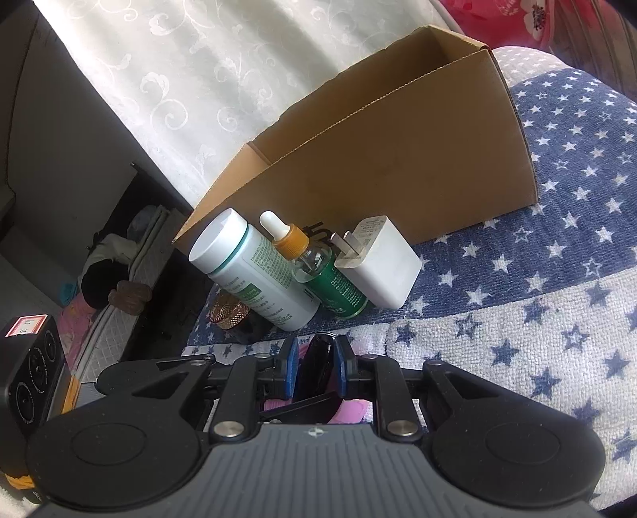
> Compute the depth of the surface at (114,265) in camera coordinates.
It's 63.9 in away.
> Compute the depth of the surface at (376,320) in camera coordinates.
It's 7.9 in away.
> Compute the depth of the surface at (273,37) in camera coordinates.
It's 28.2 in away.
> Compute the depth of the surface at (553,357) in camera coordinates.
It's 4.1 in away.
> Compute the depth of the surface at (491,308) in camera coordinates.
It's 5.6 in away.
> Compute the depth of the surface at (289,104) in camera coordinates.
It's 29.4 in away.
